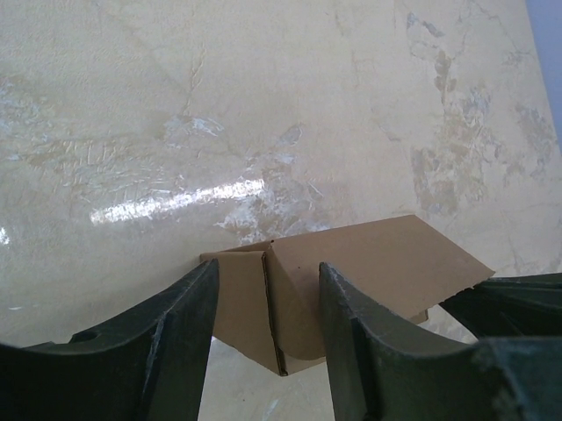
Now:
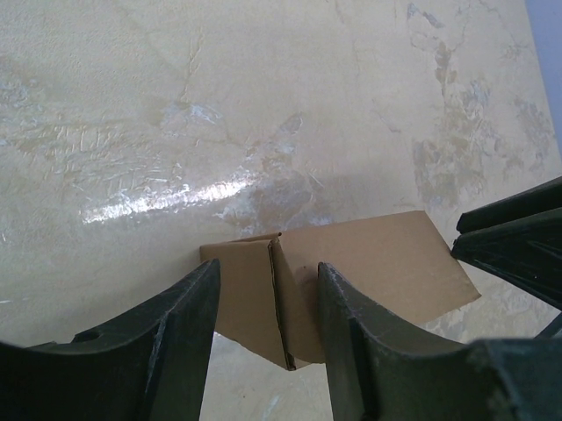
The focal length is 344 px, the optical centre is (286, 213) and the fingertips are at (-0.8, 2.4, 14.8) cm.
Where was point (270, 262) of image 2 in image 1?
[264, 273]
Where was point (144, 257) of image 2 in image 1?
[148, 265]
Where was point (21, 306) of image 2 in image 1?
[31, 313]
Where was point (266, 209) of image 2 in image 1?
[266, 218]
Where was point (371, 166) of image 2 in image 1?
[370, 174]
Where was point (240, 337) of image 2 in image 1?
[237, 342]
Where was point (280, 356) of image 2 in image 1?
[273, 363]
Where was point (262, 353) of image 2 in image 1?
[257, 359]
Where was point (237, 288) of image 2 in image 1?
[235, 297]
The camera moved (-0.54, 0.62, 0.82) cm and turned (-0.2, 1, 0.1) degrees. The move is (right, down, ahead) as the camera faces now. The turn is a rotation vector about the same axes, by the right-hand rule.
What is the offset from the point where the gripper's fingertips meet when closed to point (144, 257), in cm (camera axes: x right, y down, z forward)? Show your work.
Match in image 1: (148, 265)
Lens distortion: small
Without the rotation = (148, 265) rotated by (0.2, -1, -0.1) degrees = (141, 264)
Parallax in y = 264 − 257 = 7 px, too small to triangulate
Depth by eye ≈ 22.1 cm
Right of the camera = (x − centre x) × depth / focal length = (144 − 286) × 22.1 / 344 = -9.1 cm
Down from the camera = (y − centre y) × depth / focal length = (257 − 213) × 22.1 / 344 = 2.8 cm
From the fingertips = (right, down, depth) − fingertips = (-9.1, 2.8, 22.1) − (-0.8, 2.4, 14.8) = (-8.3, 0.4, 7.3) cm
Between the fingers? no
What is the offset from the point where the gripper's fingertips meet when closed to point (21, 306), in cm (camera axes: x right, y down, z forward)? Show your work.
Match in image 1: (31, 313)
Lens distortion: small
Without the rotation = (31, 313) rotated by (0.2, -1, -0.1) degrees = (22, 313)
Parallax in y = 313 − 306 = 7 px, too small to triangulate
Depth by eye ≈ 18.5 cm
Right of the camera ≈ -14.5 cm
Down from the camera ≈ 5.1 cm
From the fingertips = (right, down, depth) − fingertips = (-14.5, 5.1, 18.5) − (-0.8, 2.4, 14.8) = (-13.7, 2.7, 3.7) cm
Between the fingers? no
